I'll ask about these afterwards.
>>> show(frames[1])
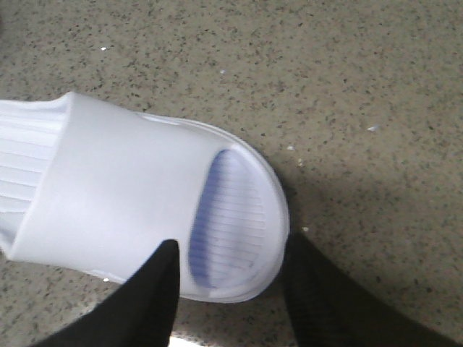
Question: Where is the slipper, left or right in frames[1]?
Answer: Left.

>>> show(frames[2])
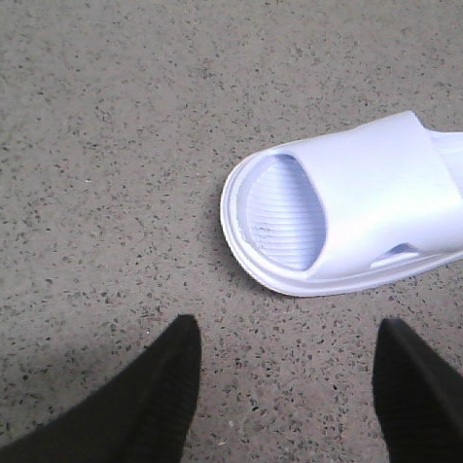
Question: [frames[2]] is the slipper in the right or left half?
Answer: Right.

